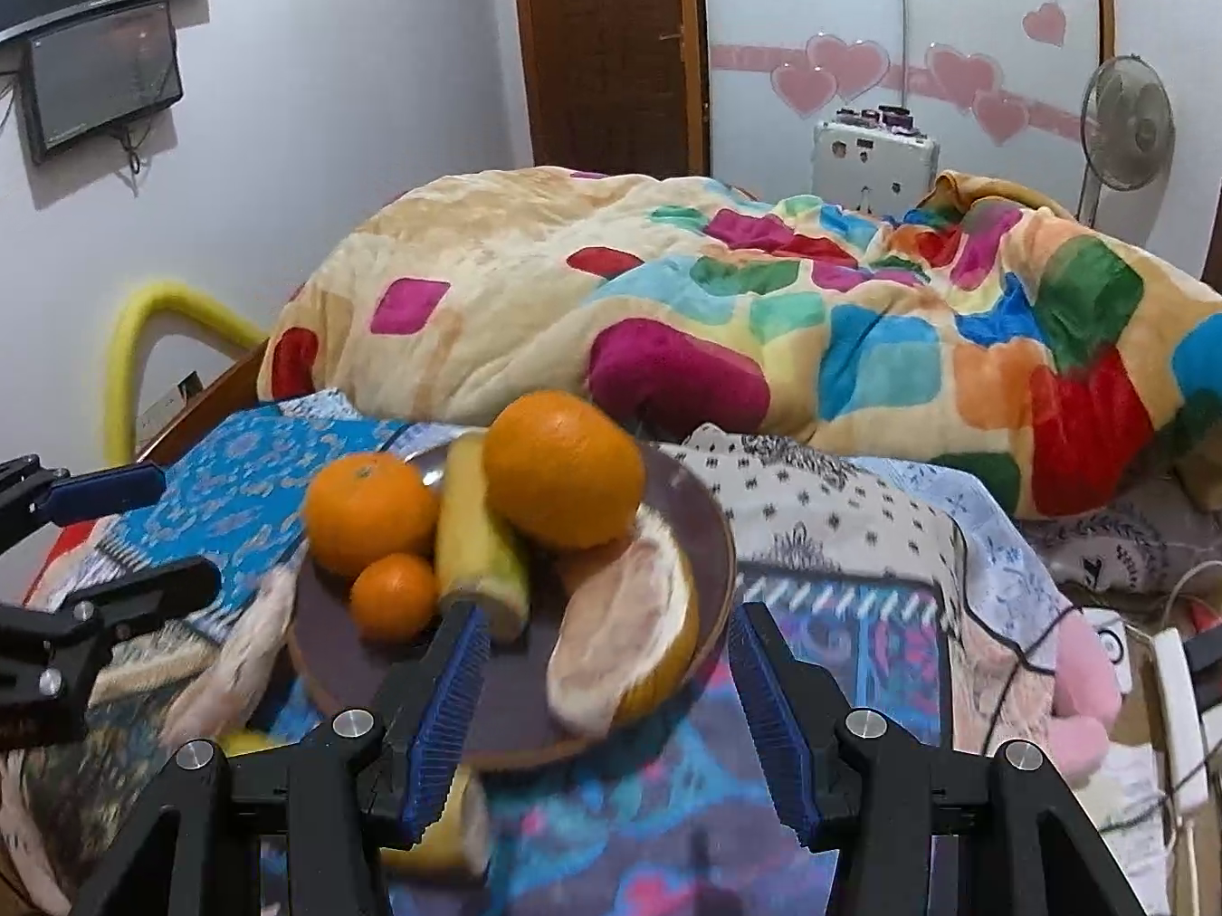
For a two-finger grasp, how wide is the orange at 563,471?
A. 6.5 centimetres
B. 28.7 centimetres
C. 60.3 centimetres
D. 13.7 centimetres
A
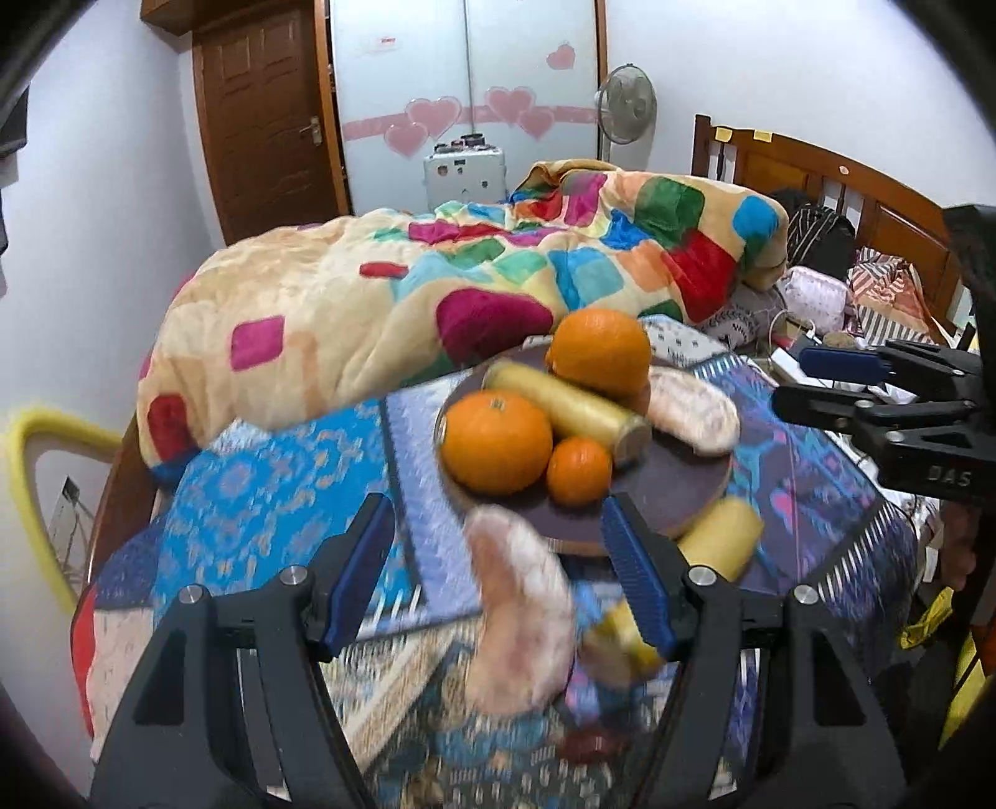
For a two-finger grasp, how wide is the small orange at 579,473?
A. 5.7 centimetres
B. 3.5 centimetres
B
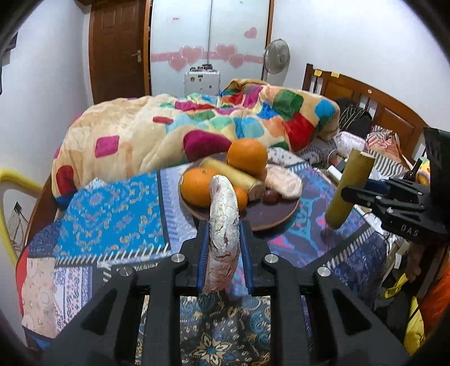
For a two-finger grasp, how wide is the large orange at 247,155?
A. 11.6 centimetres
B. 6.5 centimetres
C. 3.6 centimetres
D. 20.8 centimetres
B
